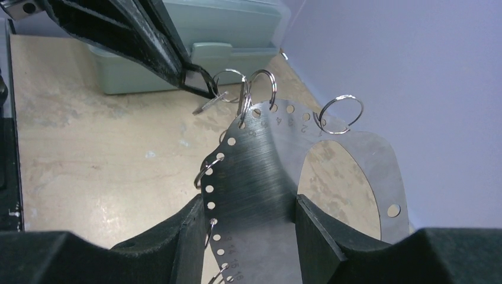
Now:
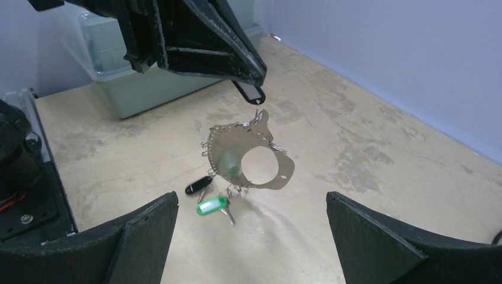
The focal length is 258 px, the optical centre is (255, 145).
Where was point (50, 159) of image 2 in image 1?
[12, 116]
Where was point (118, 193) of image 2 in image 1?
[80, 180]
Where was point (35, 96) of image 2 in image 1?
[13, 31]
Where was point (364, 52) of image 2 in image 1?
[358, 108]
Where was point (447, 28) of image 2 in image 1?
[434, 121]
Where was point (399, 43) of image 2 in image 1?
[391, 115]
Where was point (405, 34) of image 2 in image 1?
[399, 110]
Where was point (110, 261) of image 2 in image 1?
on the gripper
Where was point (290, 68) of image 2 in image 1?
[288, 95]
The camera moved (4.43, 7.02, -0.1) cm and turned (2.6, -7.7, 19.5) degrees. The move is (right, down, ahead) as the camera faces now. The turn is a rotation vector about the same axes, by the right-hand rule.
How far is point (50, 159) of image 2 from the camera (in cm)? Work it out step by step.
Match in image 1: (12, 116)
Lens distortion: small
Without the rotation = (12, 116) rotated by (-2.6, 7.7, -19.5) degrees = (75, 199)
Parallax in y = 199 - 159 = 40 px
Pixels from centre = 199 - 145 = 54 px
Depth = (focal length * move down - pixels from centre * move ahead) / parallax = (258 * 7.02 - 54 * (-0.1)) / 40 = (1811.16 - (-5.4)) / 40 = 1816.56 / 40 = 45.4 cm
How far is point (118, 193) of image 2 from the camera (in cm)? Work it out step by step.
Match in image 1: (80, 180)
Lens distortion: small
Without the rotation = (80, 180) rotated by (-2.6, 7.7, -19.5) degrees = (146, 236)
Parallax in y = 236 - 193 = 43 px
Pixels from centre = 236 - 145 = 91 px
Depth = (focal length * move down - pixels from centre * move ahead) / parallax = (258 * 7.02 - 91 * (-0.1)) / 43 = (1811.16 - (-9.1)) / 43 = 1820.26 / 43 = 42.3 cm
